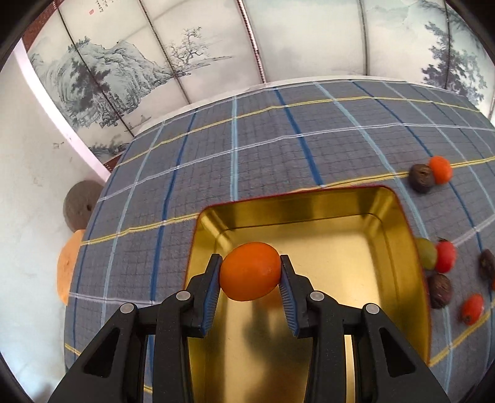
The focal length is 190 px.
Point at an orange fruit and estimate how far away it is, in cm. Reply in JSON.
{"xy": [250, 270], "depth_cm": 9.6}
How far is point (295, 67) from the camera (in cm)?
62.6
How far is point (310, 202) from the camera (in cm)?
15.5
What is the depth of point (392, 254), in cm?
13.0
